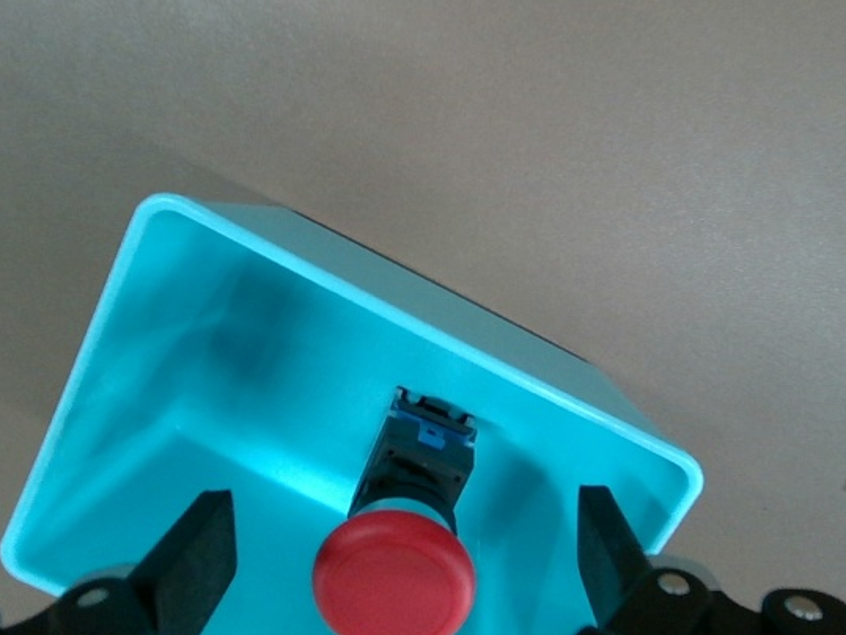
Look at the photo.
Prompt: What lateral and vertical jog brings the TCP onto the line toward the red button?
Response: left by 0.1 cm / down by 0.7 cm

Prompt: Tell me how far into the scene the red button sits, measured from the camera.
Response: approx. 14.0 cm

